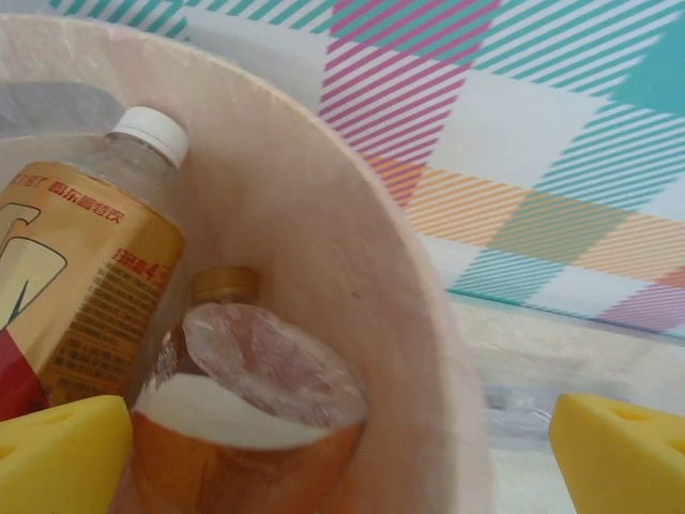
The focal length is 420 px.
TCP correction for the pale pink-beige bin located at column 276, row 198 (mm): 26 left / 15 up
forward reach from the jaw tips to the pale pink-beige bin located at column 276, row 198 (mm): 108
